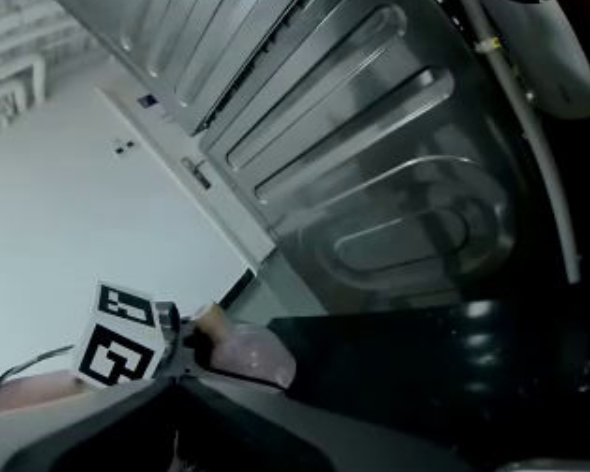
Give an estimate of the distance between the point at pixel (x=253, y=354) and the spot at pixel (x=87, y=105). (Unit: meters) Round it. 2.4
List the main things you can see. Ribbed metal panel, marker cube, dark gripper jaws, pale tube, pipes
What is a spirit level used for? It is used to check whether a surface is truly horizontal or vertical.
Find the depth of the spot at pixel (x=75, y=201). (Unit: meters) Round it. 1.5
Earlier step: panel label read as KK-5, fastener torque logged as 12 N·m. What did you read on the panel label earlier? The panel label read KK-5.
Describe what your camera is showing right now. A tilted view shows a large ribbed metal panel, a pale surface behind it, and a white cube with black square markers near dark gripper jaws.
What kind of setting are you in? It looks like a dim indoor space with a pale wall or ceiling and pipes running along it.
